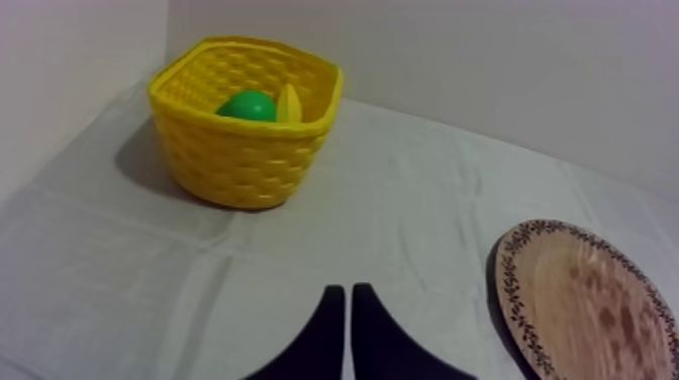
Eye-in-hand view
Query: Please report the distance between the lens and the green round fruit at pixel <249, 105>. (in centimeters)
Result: It's about 42.6 cm away.
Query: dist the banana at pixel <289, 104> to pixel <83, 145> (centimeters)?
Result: It's about 27.8 cm.
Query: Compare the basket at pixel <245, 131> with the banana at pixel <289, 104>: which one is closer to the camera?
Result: I'd say the basket.
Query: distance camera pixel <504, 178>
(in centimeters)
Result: It's about 54.8 cm away.
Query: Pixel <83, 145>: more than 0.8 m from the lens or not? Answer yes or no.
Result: No
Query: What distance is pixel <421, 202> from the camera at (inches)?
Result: Pixel <421, 202> sits about 18.2 in away.
